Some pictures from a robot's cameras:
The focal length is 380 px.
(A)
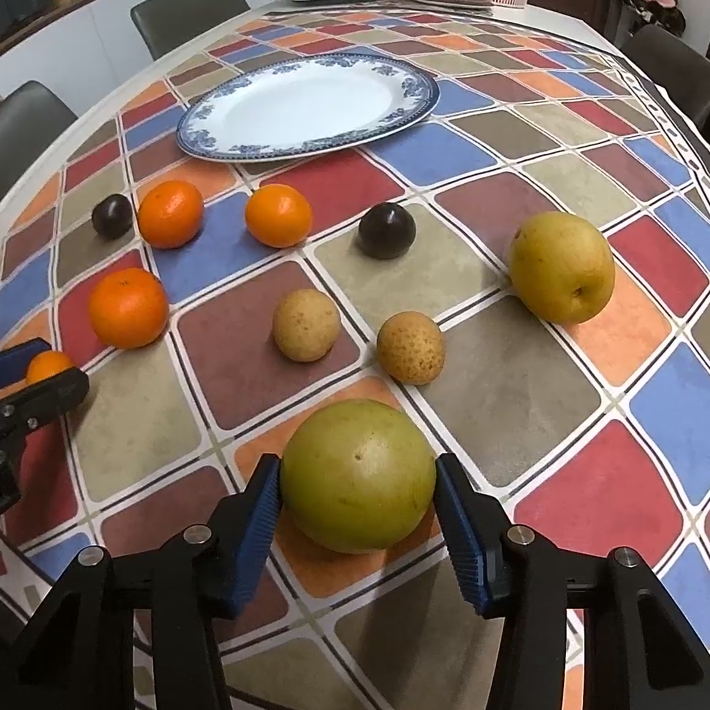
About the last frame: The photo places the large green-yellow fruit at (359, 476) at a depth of 92 mm.
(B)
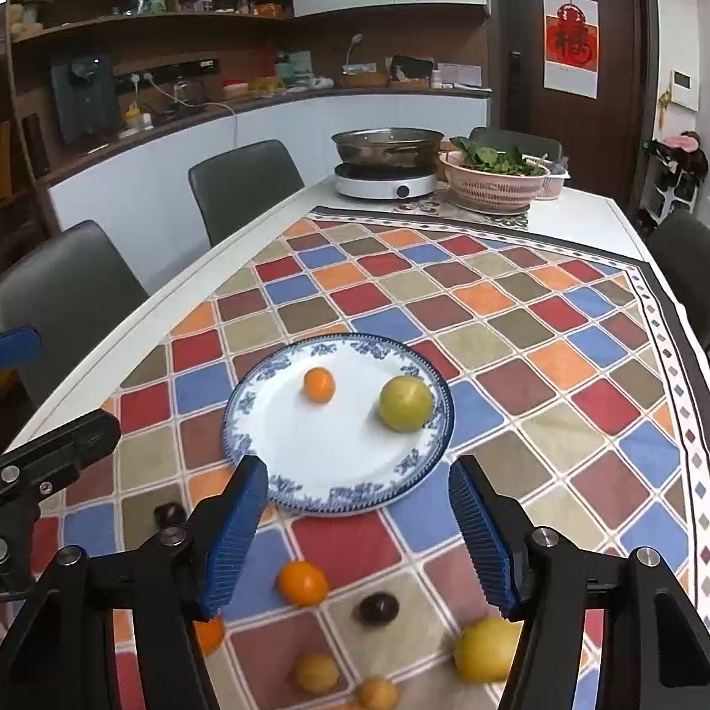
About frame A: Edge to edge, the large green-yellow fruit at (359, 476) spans 44 mm.
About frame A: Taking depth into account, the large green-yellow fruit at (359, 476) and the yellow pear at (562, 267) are 107 mm apart.
